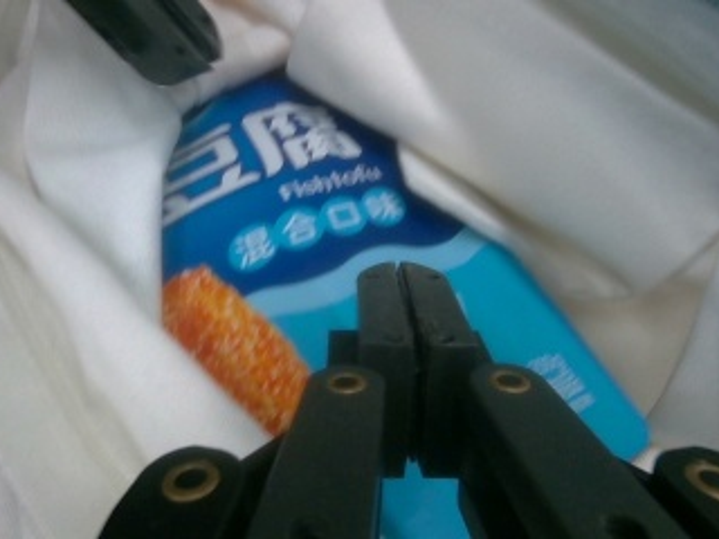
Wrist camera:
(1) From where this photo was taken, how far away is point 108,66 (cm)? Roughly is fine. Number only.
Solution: 16
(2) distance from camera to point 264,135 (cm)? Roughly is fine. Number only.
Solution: 18
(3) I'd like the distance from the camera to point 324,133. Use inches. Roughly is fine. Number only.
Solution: 7
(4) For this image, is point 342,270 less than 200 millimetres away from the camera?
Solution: yes
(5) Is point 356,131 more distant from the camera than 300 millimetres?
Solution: no
